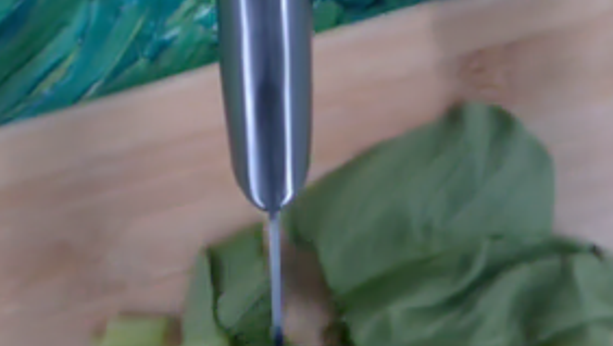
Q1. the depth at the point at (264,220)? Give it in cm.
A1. 22.3 cm

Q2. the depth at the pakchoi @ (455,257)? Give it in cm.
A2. 21.6 cm

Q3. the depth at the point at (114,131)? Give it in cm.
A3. 22.1 cm

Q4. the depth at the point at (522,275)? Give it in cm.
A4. 21.4 cm

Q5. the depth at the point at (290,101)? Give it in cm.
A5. 13.5 cm

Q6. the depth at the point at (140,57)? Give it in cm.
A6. 23.0 cm

